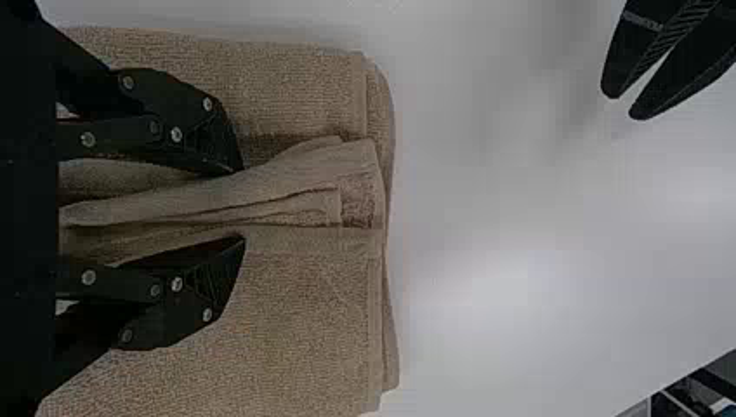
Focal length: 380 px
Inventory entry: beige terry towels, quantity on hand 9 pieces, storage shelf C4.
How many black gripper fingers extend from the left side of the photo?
Two
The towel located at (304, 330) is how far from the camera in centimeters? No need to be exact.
~24 cm
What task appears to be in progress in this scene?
Folding or handling a towel
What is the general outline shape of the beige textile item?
Roughly rectangular
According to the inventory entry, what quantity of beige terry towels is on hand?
9 pieces
